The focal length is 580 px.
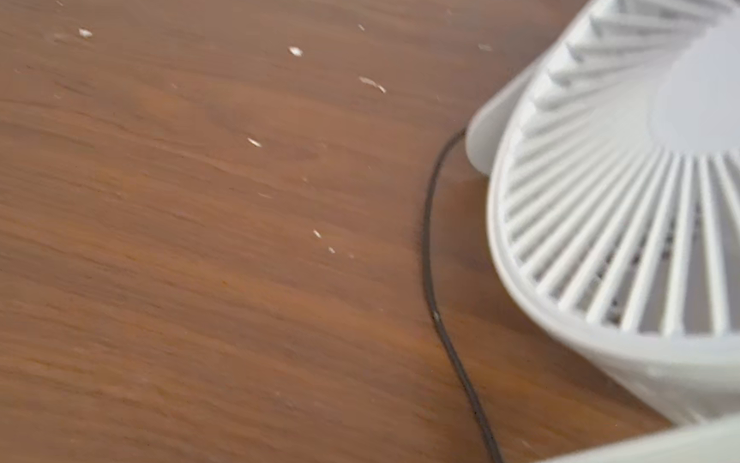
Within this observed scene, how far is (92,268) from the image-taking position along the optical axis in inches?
8.05

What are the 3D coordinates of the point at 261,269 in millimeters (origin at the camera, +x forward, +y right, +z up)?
(222, -44, -15)

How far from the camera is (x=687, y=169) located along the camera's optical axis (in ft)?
0.576

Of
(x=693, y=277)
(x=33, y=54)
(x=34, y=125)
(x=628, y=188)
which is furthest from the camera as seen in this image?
(x=33, y=54)

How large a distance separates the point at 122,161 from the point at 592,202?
18.6 centimetres

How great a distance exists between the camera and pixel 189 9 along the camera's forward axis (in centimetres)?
34.5

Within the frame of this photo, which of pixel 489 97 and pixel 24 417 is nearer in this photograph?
pixel 24 417

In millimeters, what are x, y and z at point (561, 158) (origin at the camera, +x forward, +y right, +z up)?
(200, 57, 20)

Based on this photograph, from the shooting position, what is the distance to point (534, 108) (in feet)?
0.708

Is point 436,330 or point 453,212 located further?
point 453,212

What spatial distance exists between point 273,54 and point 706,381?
258 millimetres

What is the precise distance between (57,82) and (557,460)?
272 mm

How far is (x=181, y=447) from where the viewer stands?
16.6 cm

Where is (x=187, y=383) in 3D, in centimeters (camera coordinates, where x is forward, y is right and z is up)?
(18.1, -6.1, -4.8)

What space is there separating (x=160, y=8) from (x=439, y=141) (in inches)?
7.21

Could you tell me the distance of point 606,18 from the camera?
0.216 meters

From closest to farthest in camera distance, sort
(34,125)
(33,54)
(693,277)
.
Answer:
1. (693,277)
2. (34,125)
3. (33,54)

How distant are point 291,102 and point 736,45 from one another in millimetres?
178

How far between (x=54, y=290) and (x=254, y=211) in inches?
3.39

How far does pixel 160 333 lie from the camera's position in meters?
0.192

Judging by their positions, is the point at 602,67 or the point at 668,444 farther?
the point at 602,67

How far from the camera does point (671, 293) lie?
0.520 feet

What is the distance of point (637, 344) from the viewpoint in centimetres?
14.3
